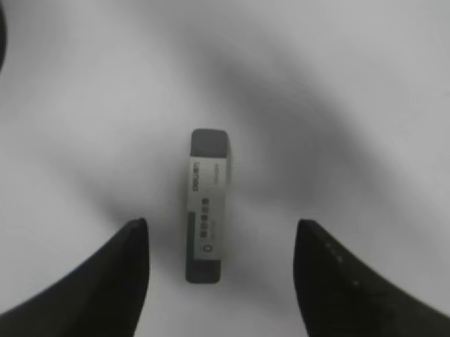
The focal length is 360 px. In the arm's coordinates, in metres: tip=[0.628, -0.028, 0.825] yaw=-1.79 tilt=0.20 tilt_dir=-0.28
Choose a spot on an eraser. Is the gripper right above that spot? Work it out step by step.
Eraser: at (208, 207)
Where the gripper would land: (219, 216)
Offset right in the picture ~ -0.004 m
Offset up in the picture ~ 0.005 m
Picture right, in the arm's axes = (cos(yaw), sin(yaw)) = (cos(-1.79), sin(-1.79)) = (-0.217, -0.976)
Picture up, in the arm's axes = (-sin(yaw), cos(yaw)) = (0.976, -0.217)
Move = offset right * picture right + offset up * picture up = -0.004 * (-0.217, -0.976) + 0.005 * (0.976, -0.217) = (0.006, 0.003) m
Goal = tip + move = (0.628, -0.028) + (0.006, 0.003) = (0.634, -0.025) m
Distance to move = sqrt(0.006**2 + 0.003**2) = 0.007 m
Lined up (within 0.02 m)? 0.007 < 0.02, so yes
